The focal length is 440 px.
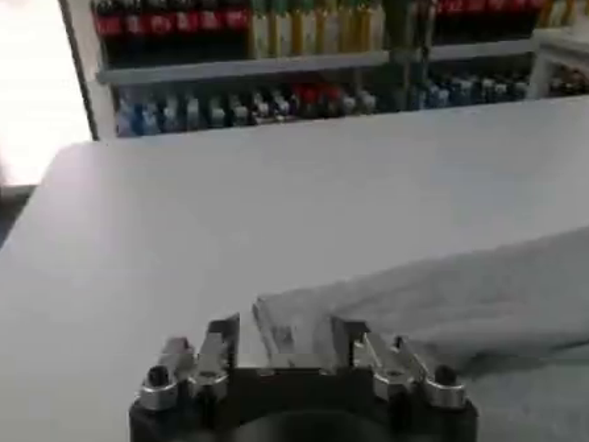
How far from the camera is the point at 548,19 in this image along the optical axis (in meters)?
1.484

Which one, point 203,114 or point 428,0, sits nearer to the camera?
point 428,0

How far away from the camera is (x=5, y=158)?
1847 mm

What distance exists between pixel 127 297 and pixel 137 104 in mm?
1272

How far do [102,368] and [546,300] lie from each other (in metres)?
0.301

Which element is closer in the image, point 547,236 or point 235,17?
point 547,236

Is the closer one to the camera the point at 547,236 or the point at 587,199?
the point at 547,236

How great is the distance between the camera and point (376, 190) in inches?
18.40

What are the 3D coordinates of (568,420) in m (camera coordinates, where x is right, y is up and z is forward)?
(0.140, -0.103, 0.233)

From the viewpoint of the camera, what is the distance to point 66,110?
1806mm

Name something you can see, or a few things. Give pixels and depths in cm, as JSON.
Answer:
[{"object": "grey cloth", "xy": [294, 319], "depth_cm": 29.0}]

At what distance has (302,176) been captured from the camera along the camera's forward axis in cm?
49.8

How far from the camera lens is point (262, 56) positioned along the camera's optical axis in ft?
4.302

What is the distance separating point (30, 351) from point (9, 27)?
184.6 cm

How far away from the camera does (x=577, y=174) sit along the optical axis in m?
0.501

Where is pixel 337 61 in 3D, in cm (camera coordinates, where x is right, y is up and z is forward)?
(13.0, 49.0, 135.0)

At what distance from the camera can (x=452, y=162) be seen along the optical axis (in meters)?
0.529

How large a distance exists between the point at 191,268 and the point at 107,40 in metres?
1.101
